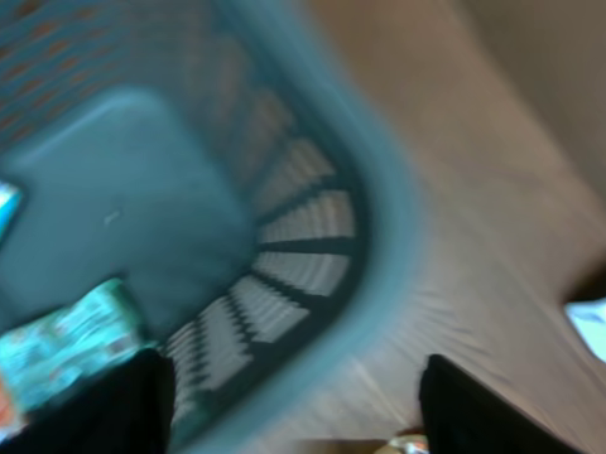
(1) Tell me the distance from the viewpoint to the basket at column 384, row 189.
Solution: 0.178 m
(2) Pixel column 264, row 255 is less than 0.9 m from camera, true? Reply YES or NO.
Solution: YES
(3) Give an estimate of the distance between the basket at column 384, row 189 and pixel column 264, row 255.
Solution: 0.222 m
